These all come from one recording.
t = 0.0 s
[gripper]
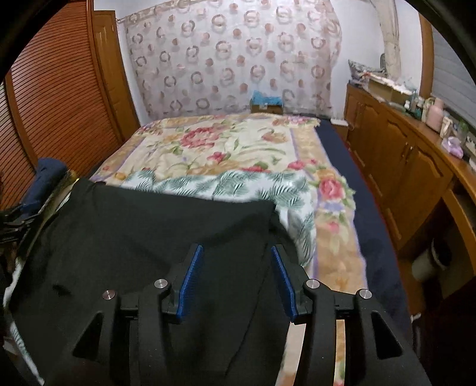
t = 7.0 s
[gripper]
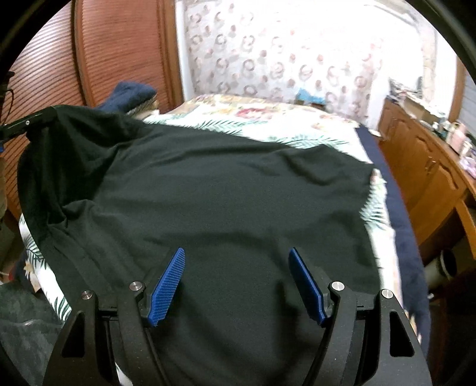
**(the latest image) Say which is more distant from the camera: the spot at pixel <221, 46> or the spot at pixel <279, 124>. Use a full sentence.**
Of the spot at pixel <221, 46> and the spot at pixel <279, 124>, the one sitting further away is the spot at pixel <221, 46>.

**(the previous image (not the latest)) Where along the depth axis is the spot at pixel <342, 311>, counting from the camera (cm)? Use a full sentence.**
From where the picture was taken, the spot at pixel <342, 311> is about 6.0 centimetres away.

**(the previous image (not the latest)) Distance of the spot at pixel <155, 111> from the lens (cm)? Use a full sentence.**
The distance between the camera and the spot at pixel <155, 111> comes out to 197.7 centimetres.

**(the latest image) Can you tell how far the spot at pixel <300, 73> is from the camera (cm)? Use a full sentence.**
The camera sees the spot at pixel <300, 73> at a depth of 158.7 centimetres.

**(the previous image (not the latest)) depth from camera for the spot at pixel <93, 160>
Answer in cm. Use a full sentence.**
From the lens, the spot at pixel <93, 160> is about 95.2 centimetres away.

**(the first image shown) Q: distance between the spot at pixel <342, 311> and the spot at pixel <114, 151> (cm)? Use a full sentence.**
In the real scene, the spot at pixel <342, 311> and the spot at pixel <114, 151> are separated by 153.4 centimetres, point to point.

